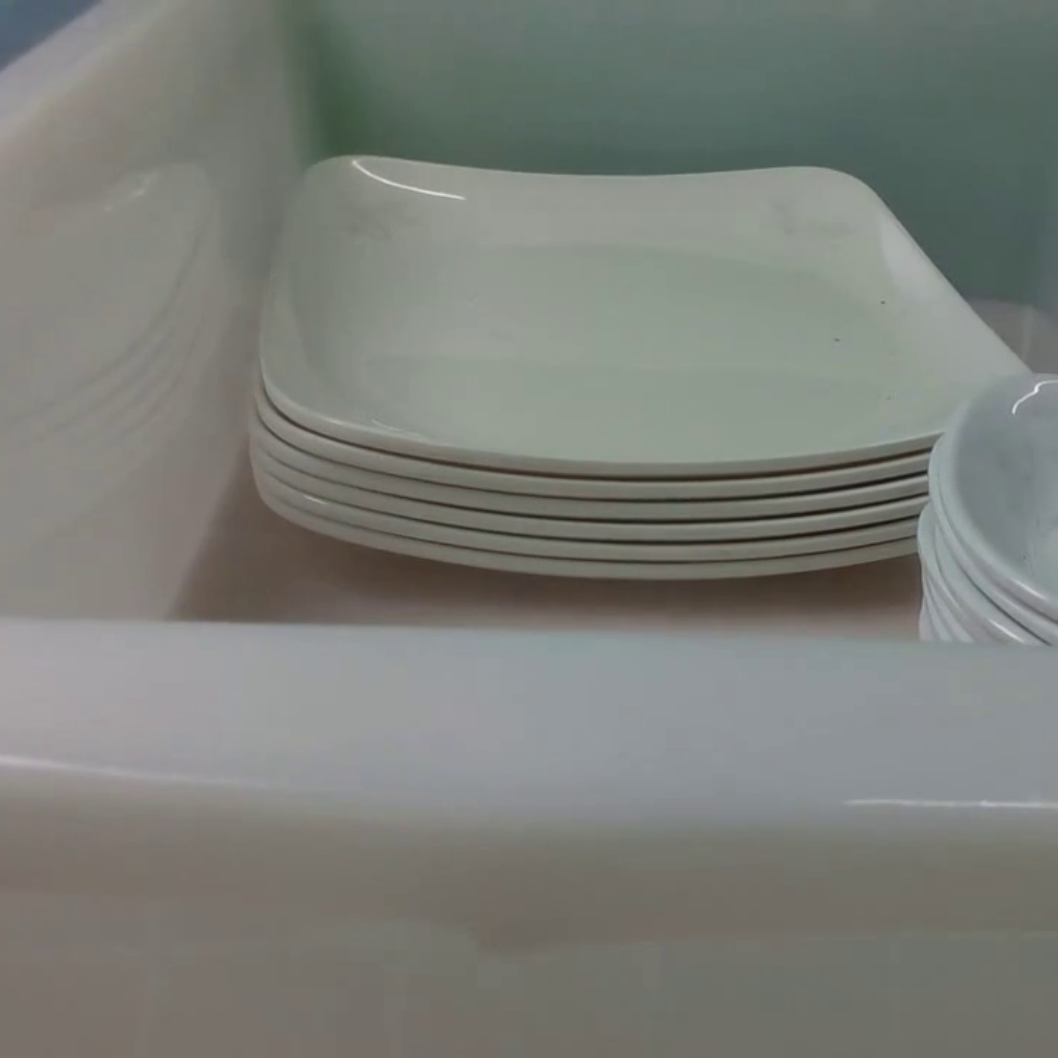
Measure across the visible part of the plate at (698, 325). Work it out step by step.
Real span ~ 22.5 cm
Opposite edges: (264, 311), (990, 330)
Span in pixels = sqrt((990 - 264)**2 + (330 - 311)**2) = 726 px
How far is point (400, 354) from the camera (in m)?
0.434
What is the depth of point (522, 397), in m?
0.422
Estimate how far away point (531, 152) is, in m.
0.546
